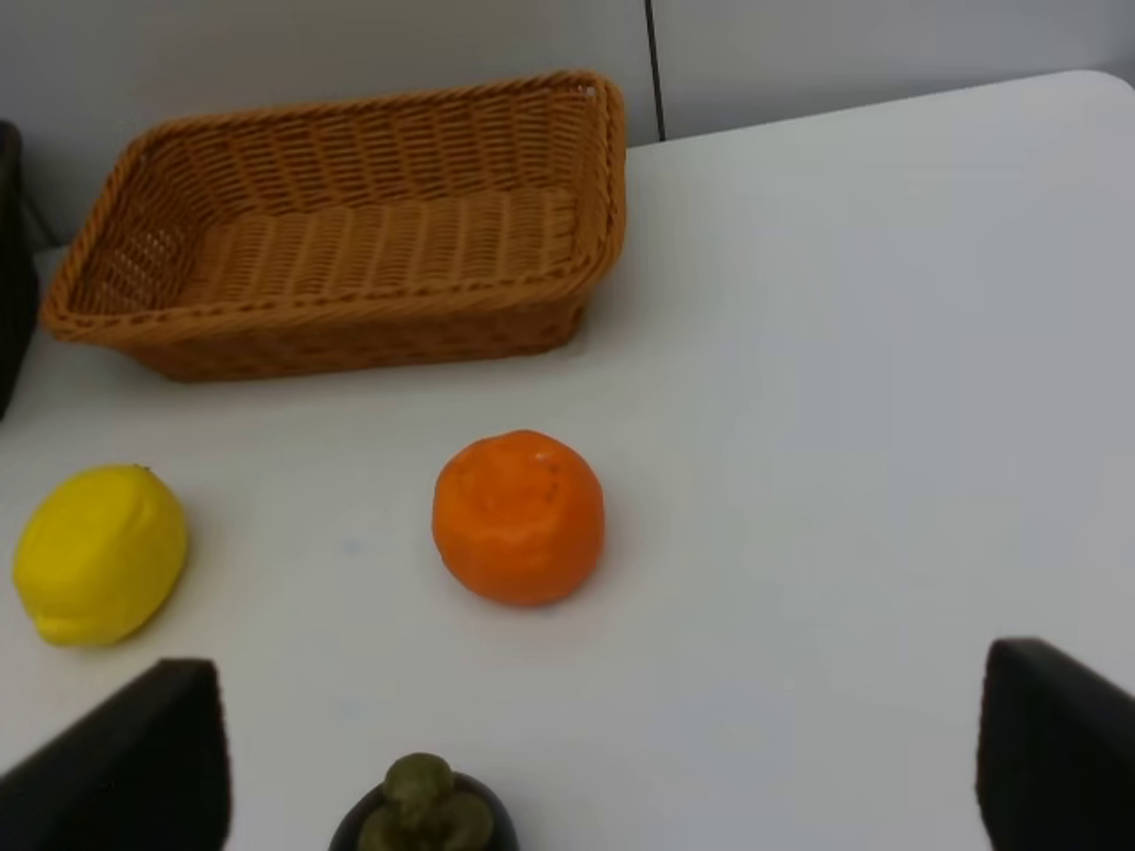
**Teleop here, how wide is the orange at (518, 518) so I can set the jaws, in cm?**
7.0 cm

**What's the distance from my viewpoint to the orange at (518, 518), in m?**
0.416 m

